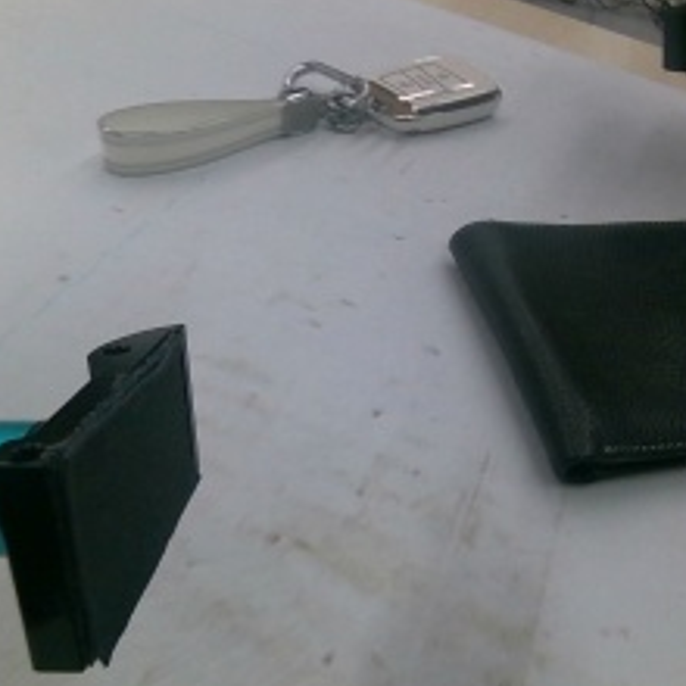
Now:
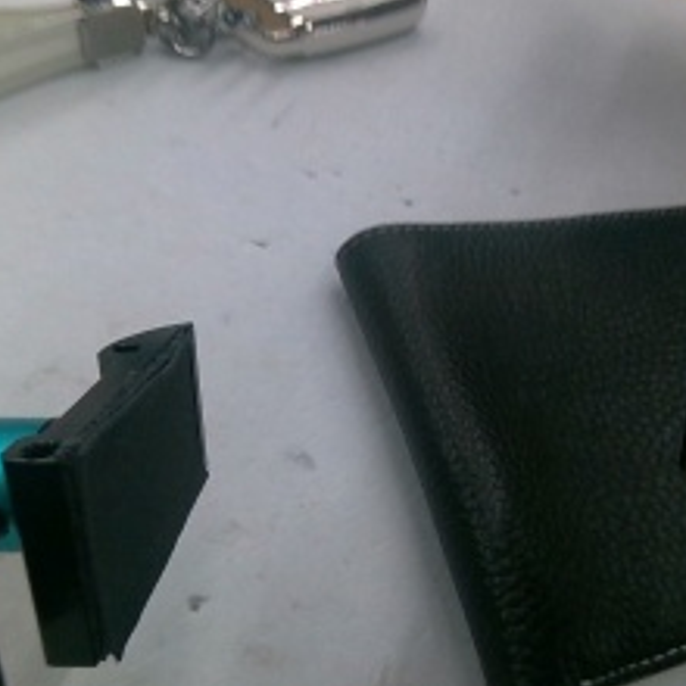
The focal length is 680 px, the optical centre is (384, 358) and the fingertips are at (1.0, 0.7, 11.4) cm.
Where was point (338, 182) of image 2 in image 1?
[445, 206]
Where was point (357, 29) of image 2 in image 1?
[453, 115]
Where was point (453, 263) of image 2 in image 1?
[525, 243]
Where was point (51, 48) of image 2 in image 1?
[266, 123]
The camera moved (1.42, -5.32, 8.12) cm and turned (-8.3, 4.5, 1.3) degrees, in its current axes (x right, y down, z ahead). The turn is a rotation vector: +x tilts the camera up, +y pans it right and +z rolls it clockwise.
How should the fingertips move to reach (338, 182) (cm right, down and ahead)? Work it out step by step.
In image 1: (445, 206)
Lens distortion: small
Corrected for the turn = (445, 206) rotated by (8.3, -4.5, -1.3) degrees = (388, 98)
Shift in y = 98 - 182 = -84 px
Pixels from centre = 98 - 358 = -260 px
Depth = (focal length * move down - pixels from centre * move ahead) / shift = (680 * (-5.32) - (-260) * 8.12) / (-84) = (-3617.6 - (-2111.2)) / (-84) = -1506.4 / (-84) = 17.9 cm
Right of the camera = (x - centre x) * depth / focal length = (338 - 384) * 17.9 / 680 = -1.2 cm
Down from the camera = (y - centre y) * depth / focal length = (182 - 358) * 17.9 / 680 = -4.6 cm
Offset = (right, down, depth) - fingertips = (-1.2, -4.6, 17.9) - (1.0, 0.7, 11.4) = (-2.2, -5.3, 6.5) cm
Between the fingers? no
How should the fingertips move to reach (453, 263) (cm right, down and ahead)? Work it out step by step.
In image 1: (525, 243)
Lens distortion: small
Corrected for the turn = (525, 243) rotated by (8.3, -4.5, -1.3) degrees = (470, 138)
Shift in y = 138 - 263 = -125 px
Pixels from centre = 138 - 358 = -220 px
Depth = (focal length * move down - pixels from centre * move ahead) / shift = (680 * (-5.32) - (-220) * 8.12) / (-125) = (-3617.6 - (-1786.4)) / (-125) = -1831.2 / (-125) = 14.6 cm
Right of the camera = (x - centre x) * depth / focal length = (453 - 384) * 14.6 / 680 = 1.5 cm
Down from the camera = (y - centre y) * depth / focal length = (263 - 358) * 14.6 / 680 = -2.0 cm
Offset = (right, down, depth) - fingertips = (1.5, -2.0, 14.6) - (1.0, 0.7, 11.4) = (0.5, -2.7, 3.2) cm
Between the fingers? no
